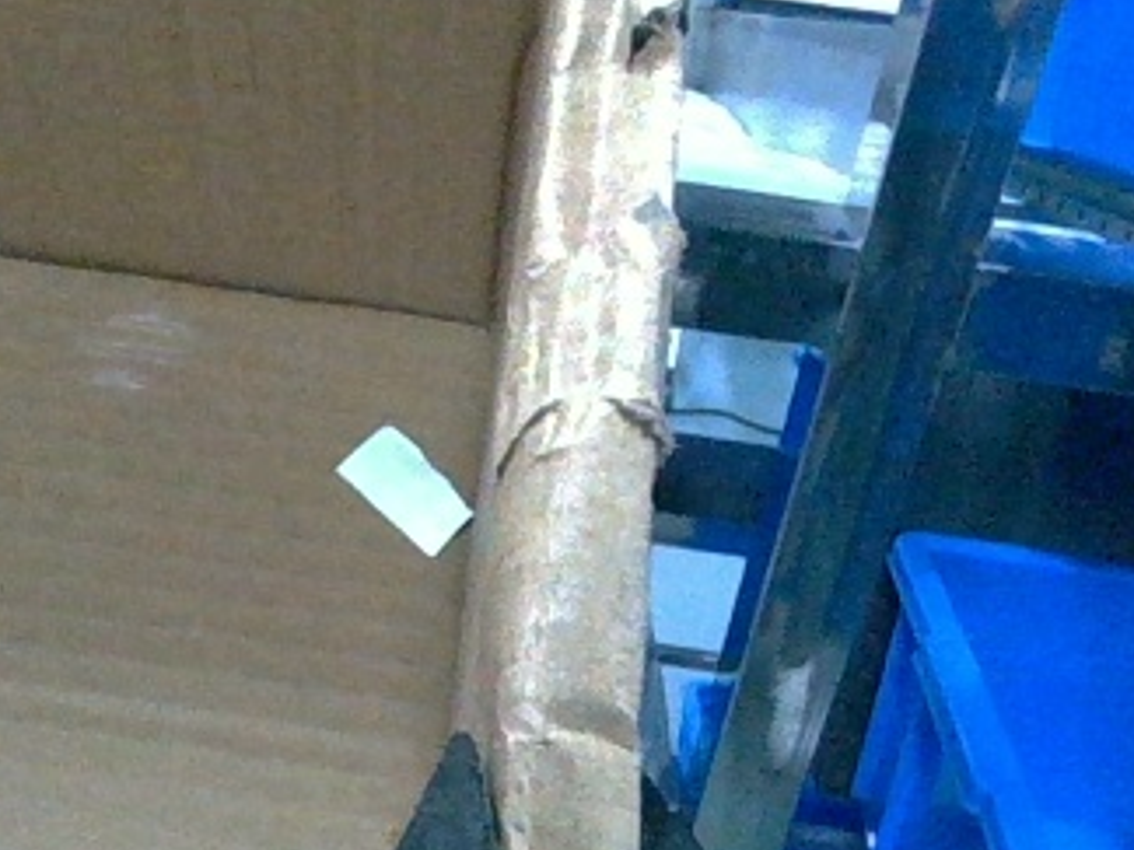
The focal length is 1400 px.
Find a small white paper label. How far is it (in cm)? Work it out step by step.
Location: (386, 470)
Opposite edges: (363, 445), (452, 534)
Apparent size = √((452 − 363)² + (534 − 445)²) = 126 px
Physical size ≈ 2.9 cm
Depth = focal length × physical size ÷ apparent size = 1400 × 2.9 ÷ 126 = 32.2 cm
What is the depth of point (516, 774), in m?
0.081
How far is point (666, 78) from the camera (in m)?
0.104
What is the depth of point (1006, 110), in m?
0.396
